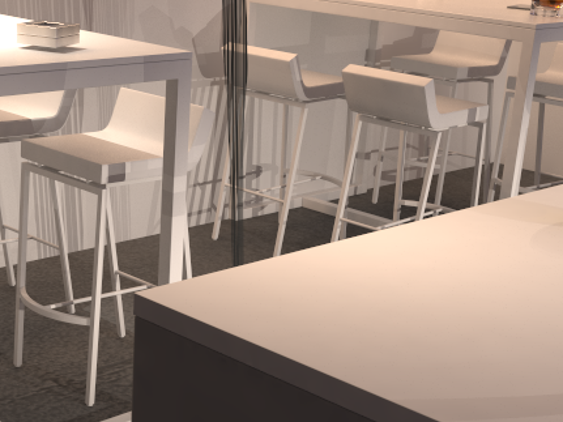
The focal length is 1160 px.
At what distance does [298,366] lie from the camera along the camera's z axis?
1.07 metres

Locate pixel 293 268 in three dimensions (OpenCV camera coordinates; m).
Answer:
(0.01, 0.07, 1.34)

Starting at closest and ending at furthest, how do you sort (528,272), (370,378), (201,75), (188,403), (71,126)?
(370,378) → (188,403) → (528,272) → (71,126) → (201,75)

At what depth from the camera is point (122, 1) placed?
4.84 m

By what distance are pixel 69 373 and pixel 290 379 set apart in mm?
2728

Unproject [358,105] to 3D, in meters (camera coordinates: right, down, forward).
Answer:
(0.30, -0.41, 4.64)

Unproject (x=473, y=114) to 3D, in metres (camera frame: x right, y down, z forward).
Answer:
(0.74, -0.37, 4.63)

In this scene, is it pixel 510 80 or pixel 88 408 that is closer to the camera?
pixel 88 408

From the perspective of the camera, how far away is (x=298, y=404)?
3.55ft

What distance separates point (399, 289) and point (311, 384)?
0.27 m

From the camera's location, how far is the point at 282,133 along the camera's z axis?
5.46 m

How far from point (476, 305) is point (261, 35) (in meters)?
4.34

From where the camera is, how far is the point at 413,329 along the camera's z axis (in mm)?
1177

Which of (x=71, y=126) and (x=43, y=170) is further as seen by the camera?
(x=71, y=126)

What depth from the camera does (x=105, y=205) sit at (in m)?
3.33

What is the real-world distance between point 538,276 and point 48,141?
240cm

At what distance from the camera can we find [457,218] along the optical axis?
1609 millimetres

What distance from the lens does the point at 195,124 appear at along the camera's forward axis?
11.6 feet

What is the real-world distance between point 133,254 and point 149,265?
171mm

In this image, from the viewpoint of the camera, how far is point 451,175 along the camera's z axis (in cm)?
683

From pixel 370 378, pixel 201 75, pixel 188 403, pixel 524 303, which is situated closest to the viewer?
pixel 370 378

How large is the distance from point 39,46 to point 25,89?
33cm
